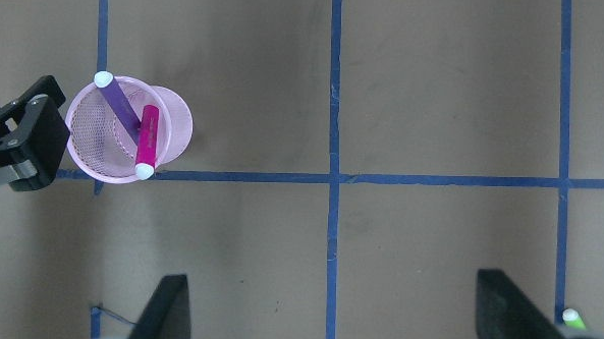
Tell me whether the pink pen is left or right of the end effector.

left

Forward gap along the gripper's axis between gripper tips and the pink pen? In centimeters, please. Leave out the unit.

22.0

